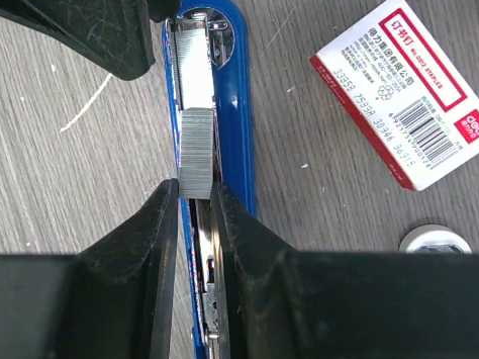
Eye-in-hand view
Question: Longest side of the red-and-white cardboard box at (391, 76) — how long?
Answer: around 2.6 in

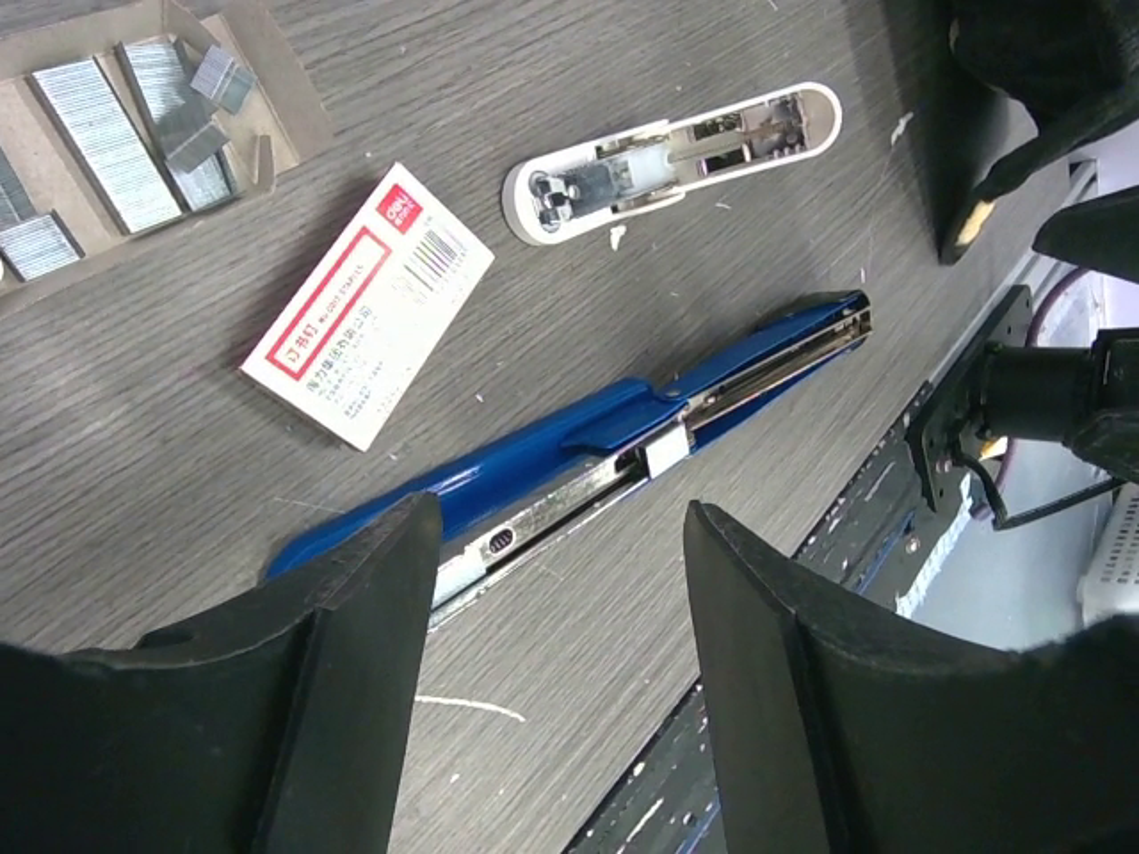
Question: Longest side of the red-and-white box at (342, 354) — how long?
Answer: around 2.6 in

